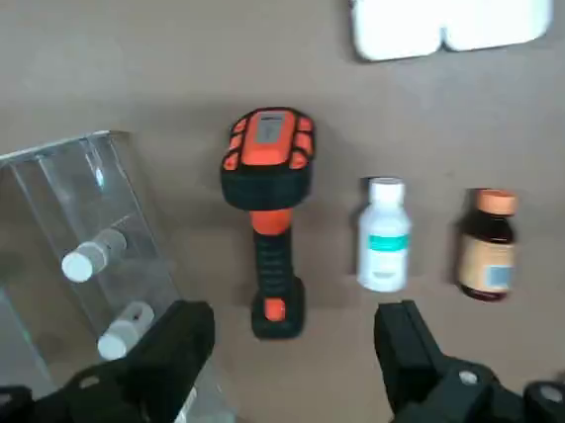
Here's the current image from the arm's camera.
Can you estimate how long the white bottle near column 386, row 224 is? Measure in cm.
10.1 centimetres
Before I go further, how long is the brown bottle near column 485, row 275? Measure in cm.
10.1 centimetres
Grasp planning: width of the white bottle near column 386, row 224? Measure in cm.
4.2 centimetres
